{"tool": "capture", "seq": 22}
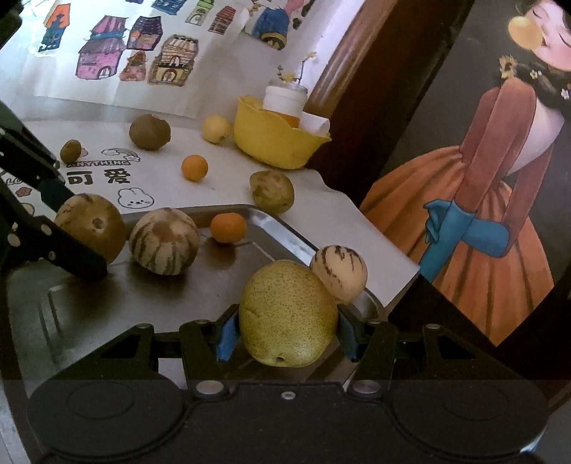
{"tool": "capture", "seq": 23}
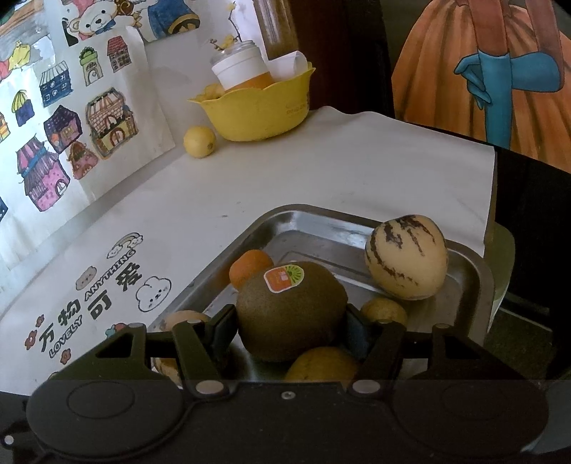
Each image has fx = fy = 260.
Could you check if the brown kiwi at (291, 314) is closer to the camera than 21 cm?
Yes.
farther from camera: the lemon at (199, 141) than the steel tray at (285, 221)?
Yes.
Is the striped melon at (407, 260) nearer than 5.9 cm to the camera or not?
No.
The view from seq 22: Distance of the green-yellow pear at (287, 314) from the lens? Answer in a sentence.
I'd say 12 cm.
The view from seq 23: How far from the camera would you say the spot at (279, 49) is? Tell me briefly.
About 40 cm.
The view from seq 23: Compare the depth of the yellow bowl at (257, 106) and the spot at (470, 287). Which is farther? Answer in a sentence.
The yellow bowl at (257, 106), it's more distant.
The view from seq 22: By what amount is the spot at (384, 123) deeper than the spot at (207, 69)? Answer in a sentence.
The gap is 26 cm.
